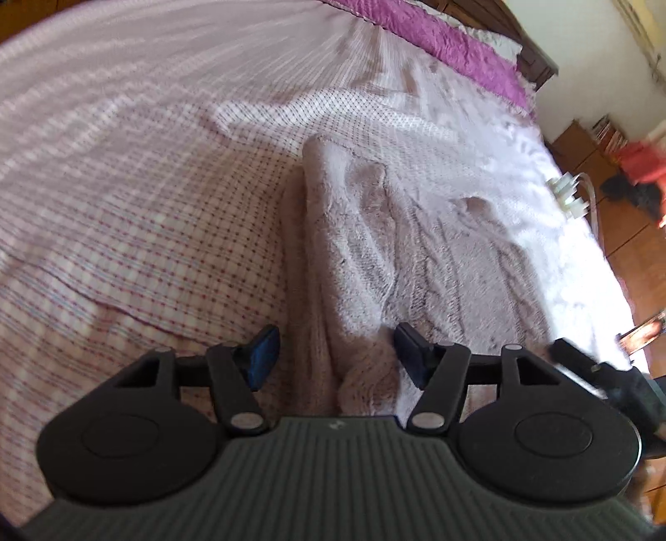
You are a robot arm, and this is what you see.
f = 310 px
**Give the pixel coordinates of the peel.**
I can't find the peel in this picture.

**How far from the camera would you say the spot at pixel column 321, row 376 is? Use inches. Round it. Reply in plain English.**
It's about 5 inches away.

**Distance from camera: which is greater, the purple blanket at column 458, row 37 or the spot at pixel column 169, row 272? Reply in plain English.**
The purple blanket at column 458, row 37 is more distant.

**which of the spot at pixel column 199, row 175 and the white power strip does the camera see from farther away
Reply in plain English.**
I'd go with the white power strip.

